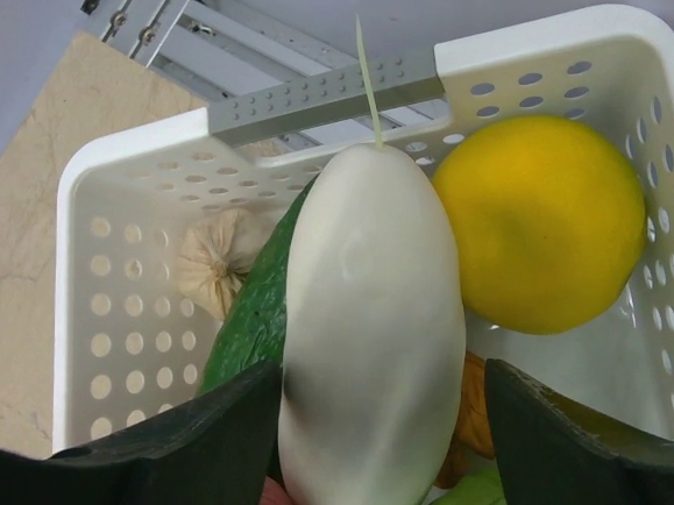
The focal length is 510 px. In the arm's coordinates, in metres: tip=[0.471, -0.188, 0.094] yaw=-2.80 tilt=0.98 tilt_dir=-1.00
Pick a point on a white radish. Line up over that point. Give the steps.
White radish: pixel (373, 353)
Going straight down, the gripper lands at: (379, 357)
Offset right in the image: about 0.002 m
Offset up in the image: about 0.002 m
Image right, in the arm's axes = (cos(yaw), sin(yaw)) = (cos(-2.80), sin(-2.80)) = (-0.942, -0.335)
Image up, in the arm's axes = (-sin(yaw), cos(yaw)) = (0.335, -0.942)
Move = offset right * image right + offset up * image up = 0.002 * (-0.942, -0.335) + 0.002 * (0.335, -0.942) = (-0.001, -0.003) m
Goal = tip + move = (0.471, -0.188) + (-0.001, -0.003) = (0.470, -0.191) m
Distance to move = sqrt((-0.001)^2 + (-0.003)^2) = 0.003 m
Lined up before the move (within 0.02 m)? 0.003 < 0.02, so yes
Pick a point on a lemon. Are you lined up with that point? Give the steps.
Lemon: pixel (537, 187)
Going straight down, the gripper lands at: (379, 357)
Offset right in the image: about 0.047 m
Offset up in the image: about 0.050 m
Image right, in the arm's axes = (cos(yaw), sin(yaw)) = (cos(-2.80), sin(-2.80)) = (-0.942, -0.335)
Image up, in the arm's axes = (-sin(yaw), cos(yaw)) = (0.335, -0.942)
Move = offset right * image right + offset up * image up = 0.047 * (-0.942, -0.335) + 0.050 * (0.335, -0.942) = (-0.028, -0.063) m
Goal = tip + move = (0.471, -0.188) + (-0.028, -0.063) = (0.443, -0.251) m
Distance to move = sqrt((-0.028)^2 + (-0.063)^2) = 0.069 m
Lined up (within 0.02 m)? 0.069 >= 0.02, so no
